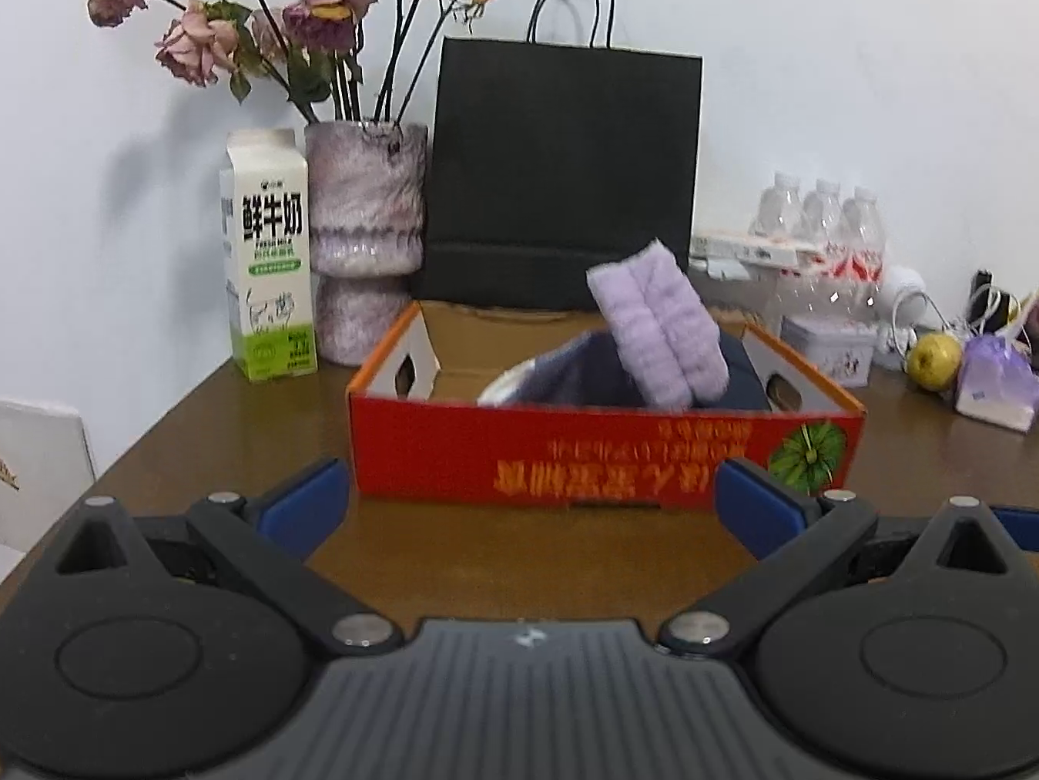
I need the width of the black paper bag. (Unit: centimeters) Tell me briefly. The estimated width of the black paper bag is 25.1 centimeters.
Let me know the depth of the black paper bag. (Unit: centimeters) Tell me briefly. In camera coordinates, the black paper bag has a depth of 52.4 centimeters.
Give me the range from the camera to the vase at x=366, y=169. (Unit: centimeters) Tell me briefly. From the viewpoint of this photo, the vase at x=366, y=169 is 50.0 centimeters away.
